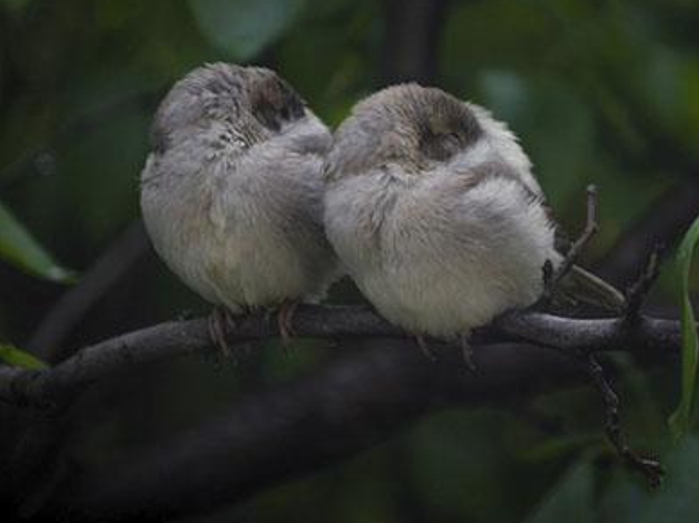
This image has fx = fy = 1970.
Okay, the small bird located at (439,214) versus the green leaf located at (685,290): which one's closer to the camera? The green leaf is in front.
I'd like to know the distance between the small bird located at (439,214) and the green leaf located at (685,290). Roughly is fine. My estimate is 11 cm.
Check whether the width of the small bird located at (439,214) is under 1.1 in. No
